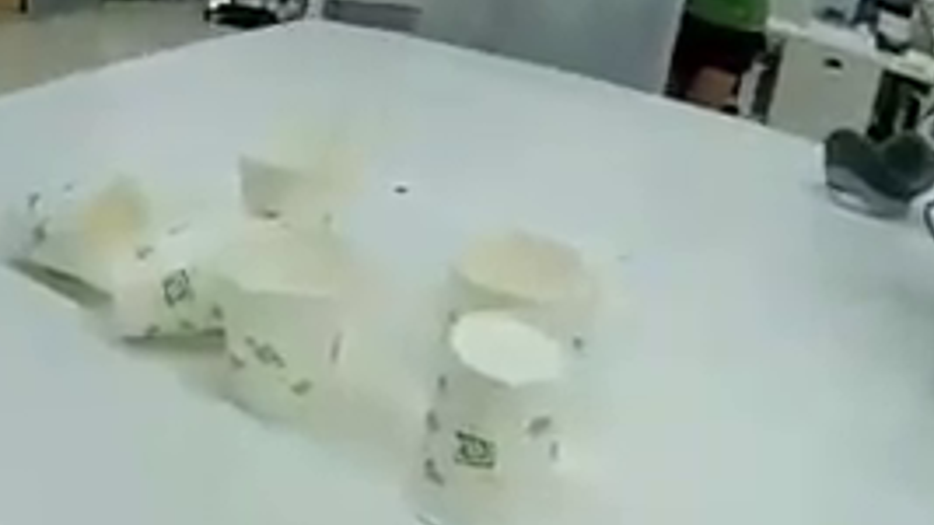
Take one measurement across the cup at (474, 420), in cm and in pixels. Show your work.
True span ~ 5.0 cm
Edges: (432, 412), (549, 434)
Span in the image = sqrt((549 - 432)**2 + (434 - 412)**2) = 119 px
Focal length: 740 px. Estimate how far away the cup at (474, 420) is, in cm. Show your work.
Distance = focal length * true span / span in the image = 740 * 5.0 / 119 = 31.1 cm
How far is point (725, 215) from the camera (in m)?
0.681
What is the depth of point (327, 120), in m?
0.812
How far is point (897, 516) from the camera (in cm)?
30.6
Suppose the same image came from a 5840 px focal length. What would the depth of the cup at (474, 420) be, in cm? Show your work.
Distance = focal length * true span / span in the image = 5840 * 5.0 / 119 = 245.4 cm
